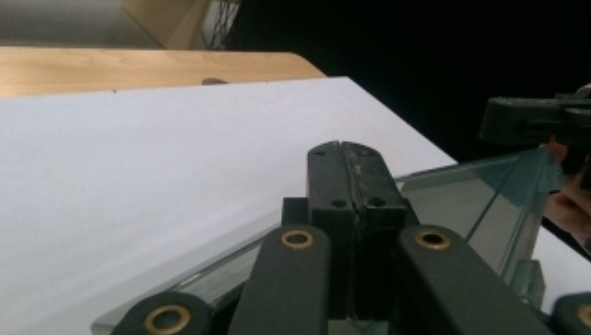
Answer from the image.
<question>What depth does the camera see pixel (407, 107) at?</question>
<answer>112.0 centimeters</answer>
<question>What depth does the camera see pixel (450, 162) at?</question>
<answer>55.0 centimeters</answer>
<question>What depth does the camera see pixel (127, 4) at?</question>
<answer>207.9 centimeters</answer>
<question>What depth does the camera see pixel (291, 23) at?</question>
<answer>138.1 centimeters</answer>
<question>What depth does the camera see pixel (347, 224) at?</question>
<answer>8.2 centimeters</answer>
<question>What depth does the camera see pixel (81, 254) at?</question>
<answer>21.2 centimeters</answer>
